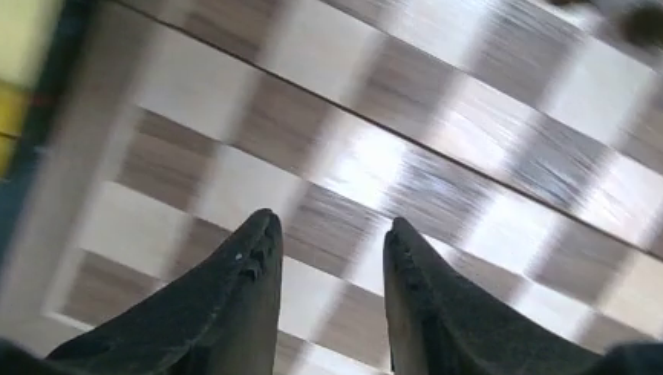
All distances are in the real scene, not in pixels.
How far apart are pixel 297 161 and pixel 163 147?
0.152 feet

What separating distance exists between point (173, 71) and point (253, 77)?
2.6 cm

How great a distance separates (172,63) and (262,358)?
0.131 metres

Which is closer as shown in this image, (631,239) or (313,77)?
(313,77)

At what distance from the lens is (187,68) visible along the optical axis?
0.714 feet

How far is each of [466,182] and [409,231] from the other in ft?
0.362

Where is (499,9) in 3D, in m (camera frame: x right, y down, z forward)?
(0.055, -0.058, 0.212)

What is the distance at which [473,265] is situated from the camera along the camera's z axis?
0.805ft

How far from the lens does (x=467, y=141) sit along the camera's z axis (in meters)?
0.228

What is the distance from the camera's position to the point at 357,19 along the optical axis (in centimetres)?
21.2

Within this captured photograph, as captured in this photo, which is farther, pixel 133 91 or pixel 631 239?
pixel 631 239

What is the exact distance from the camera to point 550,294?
0.820 feet

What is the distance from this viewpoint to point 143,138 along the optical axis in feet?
0.744

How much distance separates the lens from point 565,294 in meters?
0.250

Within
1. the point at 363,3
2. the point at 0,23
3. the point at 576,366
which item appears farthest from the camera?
the point at 0,23

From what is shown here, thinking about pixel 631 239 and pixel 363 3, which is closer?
pixel 363 3

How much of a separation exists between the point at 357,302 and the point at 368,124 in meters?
0.069

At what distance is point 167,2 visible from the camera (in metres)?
0.210

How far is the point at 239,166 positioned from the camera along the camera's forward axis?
230mm

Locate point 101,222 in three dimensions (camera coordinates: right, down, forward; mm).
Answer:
(-82, 12, 238)

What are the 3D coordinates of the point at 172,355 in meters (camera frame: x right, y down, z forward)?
(-0.017, 0.018, 0.071)

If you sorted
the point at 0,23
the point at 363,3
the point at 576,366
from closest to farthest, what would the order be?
the point at 576,366
the point at 363,3
the point at 0,23

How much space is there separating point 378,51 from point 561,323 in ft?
0.416
